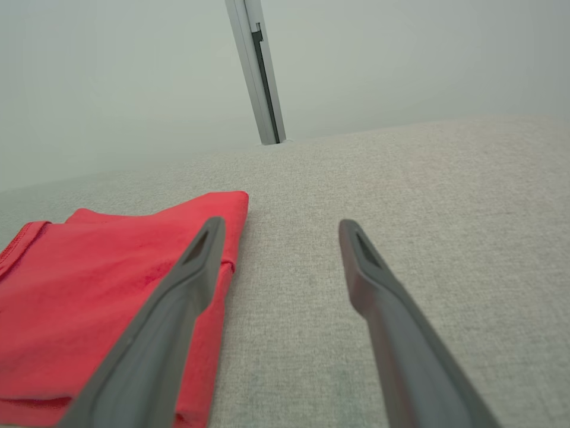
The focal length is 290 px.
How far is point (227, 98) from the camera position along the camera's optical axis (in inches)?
26.30

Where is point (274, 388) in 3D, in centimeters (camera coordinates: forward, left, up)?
(15.6, 0.6, -9.4)

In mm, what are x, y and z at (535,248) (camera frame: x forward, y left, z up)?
(192, -170, -24)

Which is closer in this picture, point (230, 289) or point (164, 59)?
point (230, 289)

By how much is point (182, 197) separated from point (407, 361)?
0.305 metres

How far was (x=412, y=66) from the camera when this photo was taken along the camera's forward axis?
59.3 cm

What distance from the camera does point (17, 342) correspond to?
156 millimetres

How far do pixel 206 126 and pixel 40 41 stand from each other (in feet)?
1.343

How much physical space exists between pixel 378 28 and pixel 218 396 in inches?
25.67

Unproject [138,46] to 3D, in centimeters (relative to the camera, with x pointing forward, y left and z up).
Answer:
(61.5, 32.0, 36.3)

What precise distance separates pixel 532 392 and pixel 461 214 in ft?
0.429

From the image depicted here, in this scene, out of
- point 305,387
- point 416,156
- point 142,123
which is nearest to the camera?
point 305,387

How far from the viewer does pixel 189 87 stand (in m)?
0.658

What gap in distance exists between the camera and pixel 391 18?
0.546 m

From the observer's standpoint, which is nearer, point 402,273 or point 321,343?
point 321,343

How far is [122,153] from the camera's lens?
781mm

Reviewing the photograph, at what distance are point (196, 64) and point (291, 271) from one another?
0.591 metres

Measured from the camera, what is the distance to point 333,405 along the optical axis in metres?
0.145

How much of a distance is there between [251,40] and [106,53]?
0.330m

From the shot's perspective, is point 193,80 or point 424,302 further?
point 193,80

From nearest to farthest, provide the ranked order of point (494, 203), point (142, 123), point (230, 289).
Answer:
point (230, 289), point (494, 203), point (142, 123)

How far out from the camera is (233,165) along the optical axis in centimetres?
37.7

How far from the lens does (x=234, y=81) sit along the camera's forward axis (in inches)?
25.30
